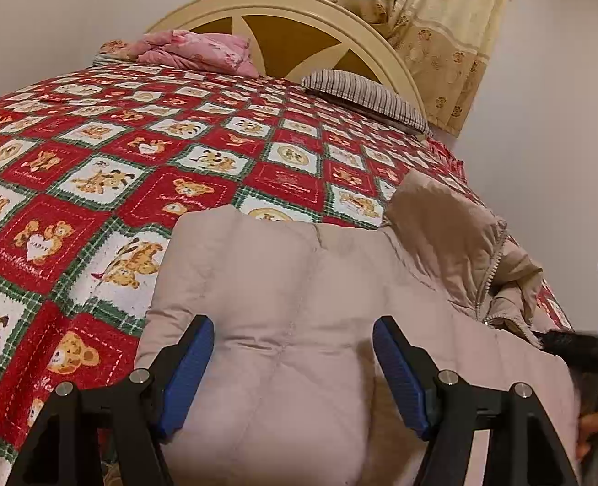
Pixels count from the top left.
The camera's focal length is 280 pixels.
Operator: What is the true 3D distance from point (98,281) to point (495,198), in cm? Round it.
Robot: 205 centimeters
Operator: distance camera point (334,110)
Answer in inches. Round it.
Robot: 39 inches
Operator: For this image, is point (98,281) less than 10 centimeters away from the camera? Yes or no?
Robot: no
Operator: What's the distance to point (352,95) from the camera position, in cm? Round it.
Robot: 109 centimeters
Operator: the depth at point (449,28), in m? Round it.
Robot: 1.09 meters
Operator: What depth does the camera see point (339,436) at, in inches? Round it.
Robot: 4 inches
